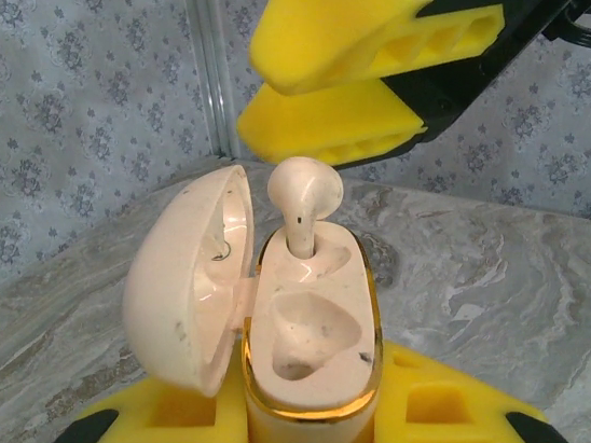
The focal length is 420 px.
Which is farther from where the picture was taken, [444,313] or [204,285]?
[444,313]

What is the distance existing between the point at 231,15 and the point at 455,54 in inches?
27.71

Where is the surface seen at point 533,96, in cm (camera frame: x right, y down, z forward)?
(33.0, -17.3, 57.1)

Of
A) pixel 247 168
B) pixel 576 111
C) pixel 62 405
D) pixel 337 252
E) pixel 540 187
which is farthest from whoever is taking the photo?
pixel 247 168

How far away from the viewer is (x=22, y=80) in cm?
50.6

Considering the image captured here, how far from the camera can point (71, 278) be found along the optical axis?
20.37 inches

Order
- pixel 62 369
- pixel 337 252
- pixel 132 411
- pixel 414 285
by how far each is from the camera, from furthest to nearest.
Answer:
pixel 414 285, pixel 62 369, pixel 337 252, pixel 132 411

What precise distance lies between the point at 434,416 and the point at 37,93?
602 mm

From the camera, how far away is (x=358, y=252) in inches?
3.41

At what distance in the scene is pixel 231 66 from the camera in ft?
2.535

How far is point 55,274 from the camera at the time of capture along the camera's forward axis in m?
0.526

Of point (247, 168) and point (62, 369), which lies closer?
point (62, 369)

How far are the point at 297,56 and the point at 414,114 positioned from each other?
6.9cm

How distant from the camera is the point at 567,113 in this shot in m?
0.562

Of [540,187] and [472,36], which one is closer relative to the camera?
[472,36]

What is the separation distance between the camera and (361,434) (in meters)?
0.061

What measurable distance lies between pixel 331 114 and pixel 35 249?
0.557 metres

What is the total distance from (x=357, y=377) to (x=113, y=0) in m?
0.684

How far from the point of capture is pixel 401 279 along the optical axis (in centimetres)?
47.4

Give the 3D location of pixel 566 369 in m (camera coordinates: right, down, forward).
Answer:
(0.236, 0.128, 0.363)

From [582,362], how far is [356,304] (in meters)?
0.396

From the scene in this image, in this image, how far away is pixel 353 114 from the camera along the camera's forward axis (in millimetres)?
140

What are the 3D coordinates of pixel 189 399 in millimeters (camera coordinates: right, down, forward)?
(-17, 29, 69)
